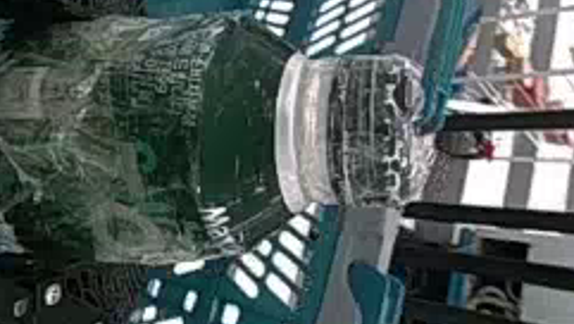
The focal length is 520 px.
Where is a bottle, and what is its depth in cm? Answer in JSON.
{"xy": [127, 141], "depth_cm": 12.6}
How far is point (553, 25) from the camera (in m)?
3.020
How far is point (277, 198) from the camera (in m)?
0.138
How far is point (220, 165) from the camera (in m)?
0.125
